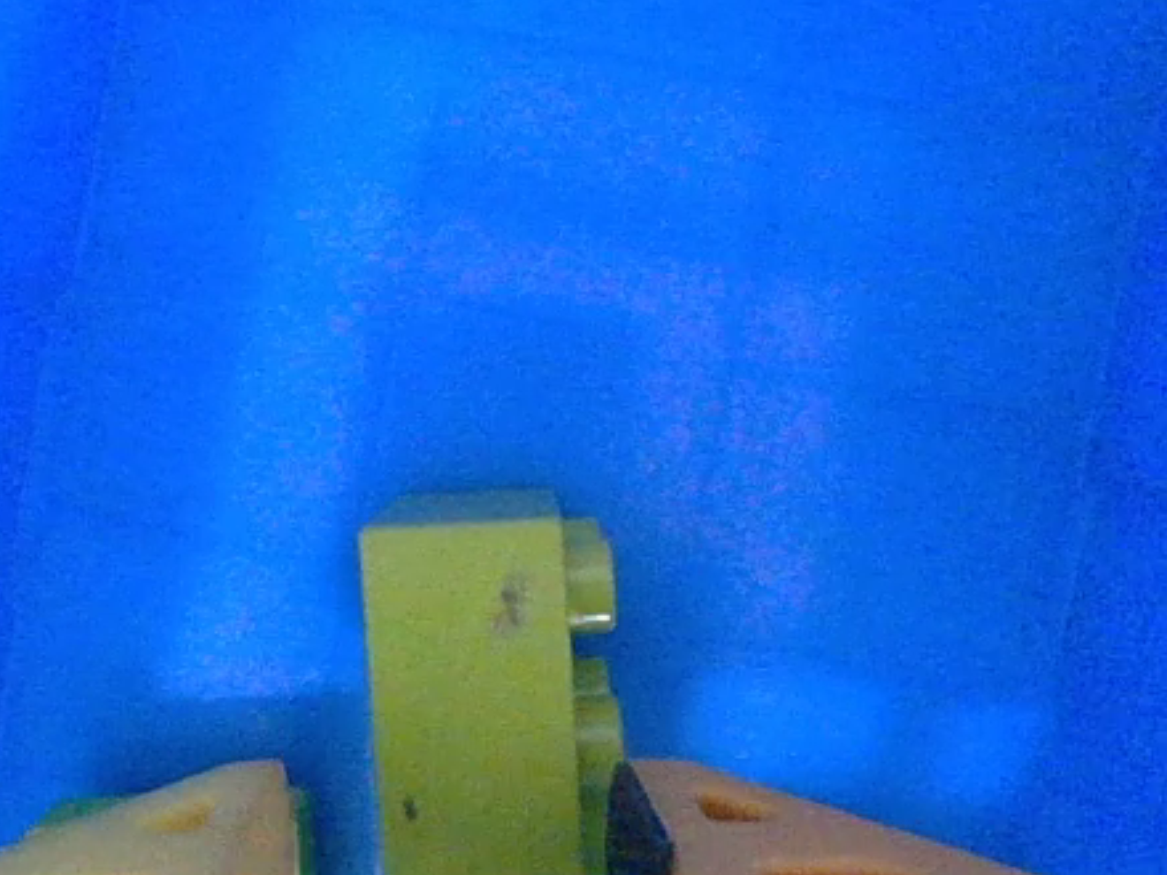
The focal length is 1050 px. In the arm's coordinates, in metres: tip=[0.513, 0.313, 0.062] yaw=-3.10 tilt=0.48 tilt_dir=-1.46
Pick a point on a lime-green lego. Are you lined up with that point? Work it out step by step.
Lime-green lego: at (497, 733)
Spot straight below the gripper: (454, 800)
Offset right in the picture ≈ 0.004 m
Offset up in the picture ≈ 0.006 m
Picture right, in the arm's axes = (cos(yaw), sin(yaw)) = (cos(-3.10), sin(-3.10)) = (-0.999, -0.042)
Picture up, in the arm's axes = (-sin(yaw), cos(yaw)) = (0.042, -0.999)
Move = offset right × picture right + offset up × picture up = 0.004 × (-0.999, -0.042) + 0.006 × (0.042, -0.999) = (-0.004, -0.006) m
New position = tip + move = (0.513, 0.313) + (-0.004, -0.006) = (0.509, 0.307) m
Distance to move = √((-0.004)² + (-0.006)²) = 0.007 m
Lined up (within 0.02 m)? 0.007 < 0.02, so yes
